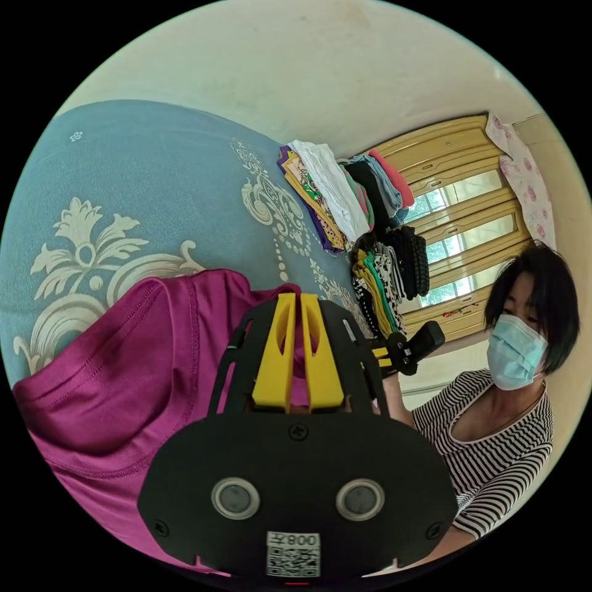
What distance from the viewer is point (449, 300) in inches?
70.10

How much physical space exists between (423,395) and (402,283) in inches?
108.46

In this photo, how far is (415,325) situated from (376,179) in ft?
6.57

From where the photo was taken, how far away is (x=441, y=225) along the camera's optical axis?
1.45 meters

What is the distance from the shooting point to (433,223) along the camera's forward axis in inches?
58.43

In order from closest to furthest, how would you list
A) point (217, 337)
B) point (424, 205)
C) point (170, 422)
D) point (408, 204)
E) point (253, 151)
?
1. point (170, 422)
2. point (217, 337)
3. point (253, 151)
4. point (408, 204)
5. point (424, 205)

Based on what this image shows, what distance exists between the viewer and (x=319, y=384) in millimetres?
68

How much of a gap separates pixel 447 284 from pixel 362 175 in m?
1.73

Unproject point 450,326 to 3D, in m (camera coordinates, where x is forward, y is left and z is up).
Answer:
(1.900, -2.202, -0.364)

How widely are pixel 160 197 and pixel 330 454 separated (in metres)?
0.40

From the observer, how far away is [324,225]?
0.76m

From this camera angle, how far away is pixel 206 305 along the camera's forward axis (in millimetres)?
250

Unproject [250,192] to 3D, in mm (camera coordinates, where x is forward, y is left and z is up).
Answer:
(443, 142, 322)

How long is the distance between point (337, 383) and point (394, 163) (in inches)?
86.74

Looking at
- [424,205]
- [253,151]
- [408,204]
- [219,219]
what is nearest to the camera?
[219,219]

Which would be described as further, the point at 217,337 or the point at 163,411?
the point at 217,337

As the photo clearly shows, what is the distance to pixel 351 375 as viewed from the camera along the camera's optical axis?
70 millimetres

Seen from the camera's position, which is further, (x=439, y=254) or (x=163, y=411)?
(x=439, y=254)

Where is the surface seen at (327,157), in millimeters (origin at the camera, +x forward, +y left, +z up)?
(750, -164, 790)

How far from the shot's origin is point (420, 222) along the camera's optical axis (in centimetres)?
154.8

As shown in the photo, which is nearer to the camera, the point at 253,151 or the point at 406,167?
the point at 253,151

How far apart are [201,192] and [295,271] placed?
0.34 m

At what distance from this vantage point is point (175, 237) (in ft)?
0.79
